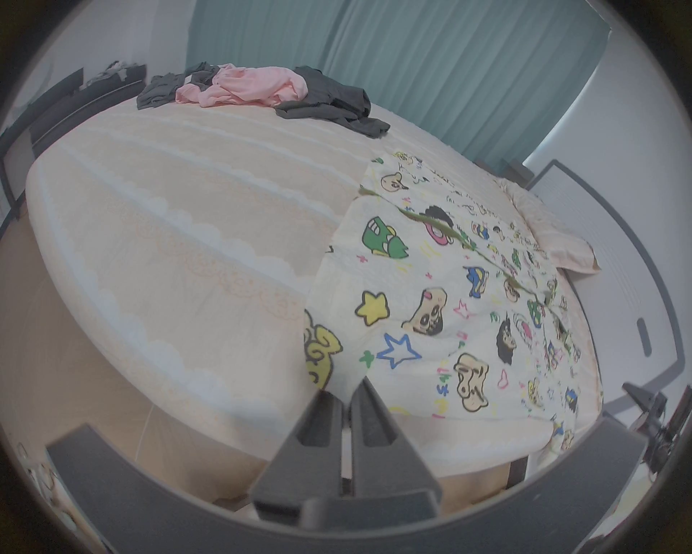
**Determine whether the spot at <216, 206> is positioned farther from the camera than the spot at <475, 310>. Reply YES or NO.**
NO

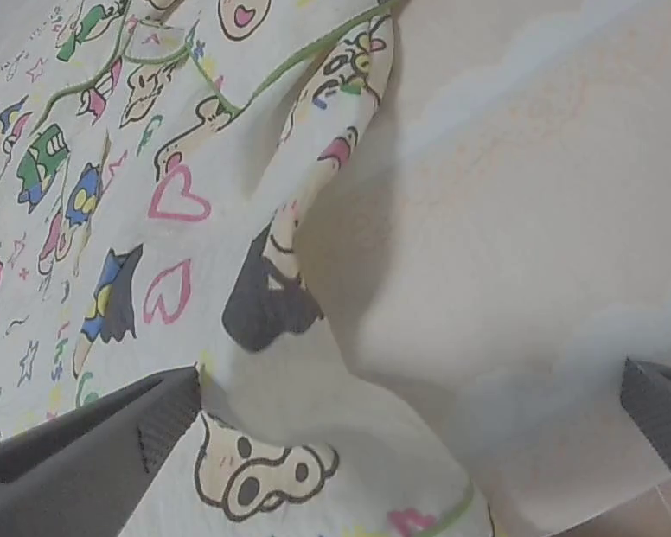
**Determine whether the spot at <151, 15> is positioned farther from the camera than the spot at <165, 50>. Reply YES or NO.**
YES

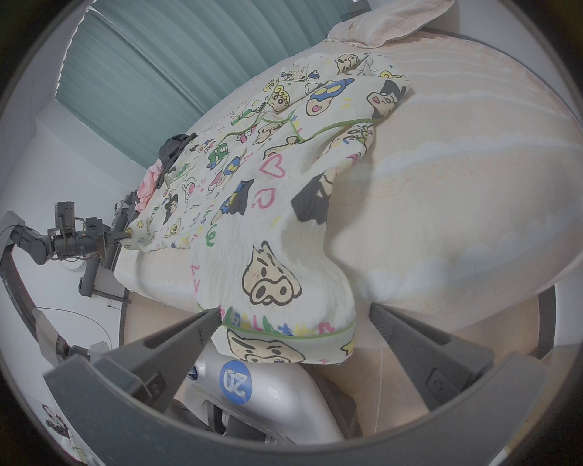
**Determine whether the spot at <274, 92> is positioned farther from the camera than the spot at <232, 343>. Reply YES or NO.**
YES

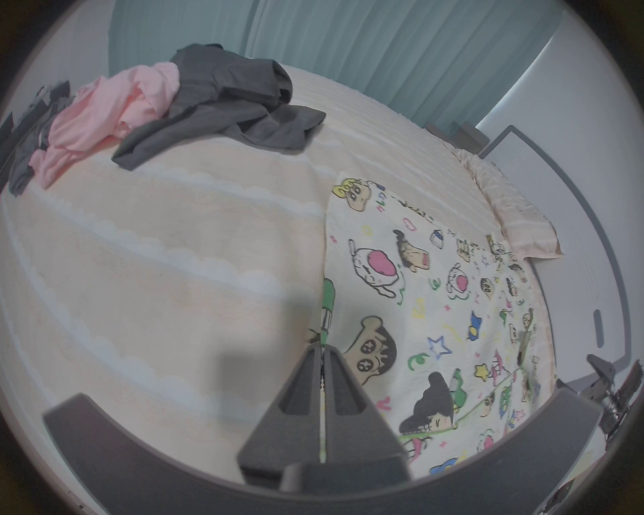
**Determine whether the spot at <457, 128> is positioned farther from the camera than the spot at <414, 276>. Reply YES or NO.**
YES

